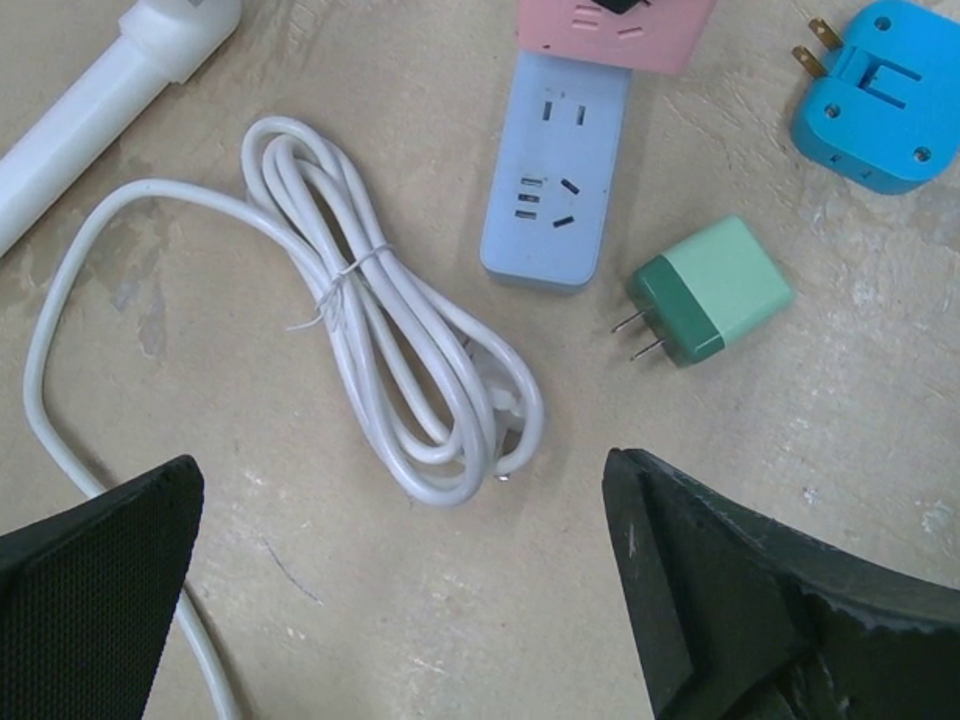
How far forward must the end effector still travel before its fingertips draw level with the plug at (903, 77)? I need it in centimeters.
~16 cm
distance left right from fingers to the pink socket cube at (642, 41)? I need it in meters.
Right: 0.07 m
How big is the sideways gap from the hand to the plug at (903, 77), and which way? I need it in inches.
Right: 7 in
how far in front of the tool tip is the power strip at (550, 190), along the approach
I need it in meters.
~0.13 m
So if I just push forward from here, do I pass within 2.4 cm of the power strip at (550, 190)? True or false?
False
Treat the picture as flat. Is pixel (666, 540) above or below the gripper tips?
Below
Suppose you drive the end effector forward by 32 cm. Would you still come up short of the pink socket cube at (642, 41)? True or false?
False
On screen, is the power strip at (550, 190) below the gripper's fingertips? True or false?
False
